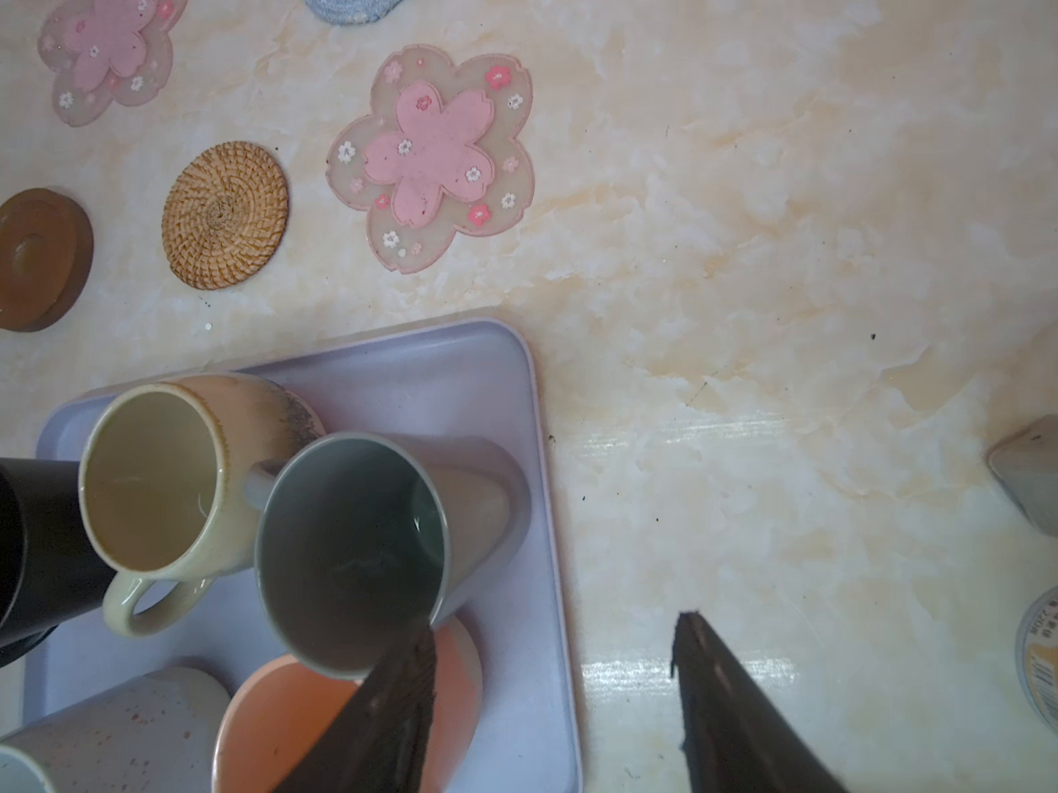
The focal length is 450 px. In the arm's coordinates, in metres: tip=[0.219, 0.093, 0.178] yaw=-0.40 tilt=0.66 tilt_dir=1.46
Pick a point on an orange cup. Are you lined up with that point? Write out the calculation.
Orange cup: pixel (285, 706)
Spot straight below the gripper: (613, 528)
Error right in the picture ≈ -0.148 m
Error up in the picture ≈ -0.070 m
Picture right, in the arm's axes = (cos(yaw), sin(yaw)) = (cos(-0.40), sin(-0.40)) = (0.921, -0.389)
Picture up, in the arm's axes = (-sin(yaw), cos(yaw)) = (0.389, 0.921)
Move = error right × picture right + error up × picture up = -0.148 × (0.921, -0.389) + (-0.070) × (0.389, 0.921) = (-0.164, -0.007) m
Target = tip + move = (0.219, 0.093) + (-0.164, -0.007) = (0.055, 0.086) m
Distance to move = √((-0.164)² + (-0.007)²) = 0.164 m
Lined up (within 0.02 m)? 0.164 ≥ 0.02, so no
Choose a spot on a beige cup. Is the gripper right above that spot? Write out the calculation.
Beige cup: pixel (178, 438)
Spot straight below the gripper: (613, 528)
Error right in the picture ≈ -0.230 m
Error up in the picture ≈ 0.047 m
Picture right, in the arm's axes = (cos(yaw), sin(yaw)) = (cos(-0.40), sin(-0.40)) = (0.921, -0.389)
Picture up, in the arm's axes = (-sin(yaw), cos(yaw)) = (0.389, 0.921)
Move = error right × picture right + error up × picture up = -0.230 × (0.921, -0.389) + 0.047 × (0.389, 0.921) = (-0.194, 0.133) m
Target = tip + move = (0.219, 0.093) + (-0.194, 0.133) = (0.025, 0.226) m
Distance to move = √((-0.194)² + 0.133²) = 0.235 m
Lined up (within 0.02 m)? 0.235 ≥ 0.02, so no
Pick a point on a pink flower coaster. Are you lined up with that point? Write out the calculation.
Pink flower coaster: pixel (428, 164)
Spot straight below the gripper: (613, 528)
Error right in the picture ≈ -0.120 m
Error up in the picture ≈ 0.223 m
Picture right, in the arm's axes = (cos(yaw), sin(yaw)) = (cos(-0.40), sin(-0.40)) = (0.921, -0.389)
Picture up, in the arm's axes = (-sin(yaw), cos(yaw)) = (0.389, 0.921)
Move = error right × picture right + error up × picture up = -0.120 × (0.921, -0.389) + 0.223 × (0.389, 0.921) = (-0.024, 0.252) m
Target = tip + move = (0.219, 0.093) + (-0.024, 0.252) = (0.195, 0.345) m
Distance to move = √((-0.024)² + 0.252²) = 0.253 m
Lined up (within 0.02 m)? 0.253 ≥ 0.02, so no
